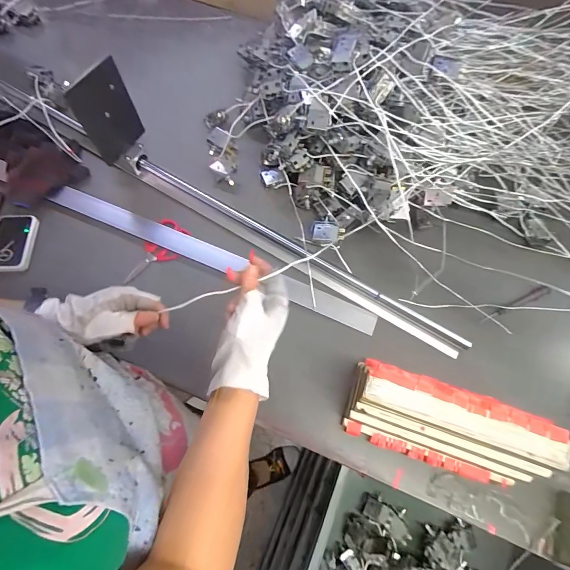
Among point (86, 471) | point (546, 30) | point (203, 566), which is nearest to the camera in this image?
point (86, 471)

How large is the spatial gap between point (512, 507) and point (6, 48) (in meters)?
1.296

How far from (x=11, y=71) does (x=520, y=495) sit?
3.929 ft

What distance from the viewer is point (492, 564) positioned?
0.669 metres

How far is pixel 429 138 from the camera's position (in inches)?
22.57

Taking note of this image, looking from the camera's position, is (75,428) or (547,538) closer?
(75,428)

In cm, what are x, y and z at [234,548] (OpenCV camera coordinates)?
(-4.1, 21.6, 28.6)

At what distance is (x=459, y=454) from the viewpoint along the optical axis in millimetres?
473

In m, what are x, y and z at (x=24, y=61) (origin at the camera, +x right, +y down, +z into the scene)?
(-0.570, -0.490, 0.762)

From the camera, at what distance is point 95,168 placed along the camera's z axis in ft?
2.242

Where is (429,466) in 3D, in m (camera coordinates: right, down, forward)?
(0.207, 0.262, 0.502)

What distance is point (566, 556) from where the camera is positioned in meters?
0.446

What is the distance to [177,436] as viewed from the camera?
45.1 cm

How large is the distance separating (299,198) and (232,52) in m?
0.447

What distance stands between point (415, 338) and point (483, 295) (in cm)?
16.0

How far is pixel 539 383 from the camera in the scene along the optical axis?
56.2 centimetres

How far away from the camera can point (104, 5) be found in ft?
2.866

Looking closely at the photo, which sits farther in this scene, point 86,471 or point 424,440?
point 424,440

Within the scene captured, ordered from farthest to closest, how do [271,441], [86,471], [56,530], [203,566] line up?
[271,441] > [203,566] > [86,471] > [56,530]

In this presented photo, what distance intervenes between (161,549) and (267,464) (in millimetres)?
916

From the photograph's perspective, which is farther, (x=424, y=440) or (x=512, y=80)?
(x=512, y=80)

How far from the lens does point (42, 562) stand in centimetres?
18.7

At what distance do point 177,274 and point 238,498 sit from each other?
0.393m
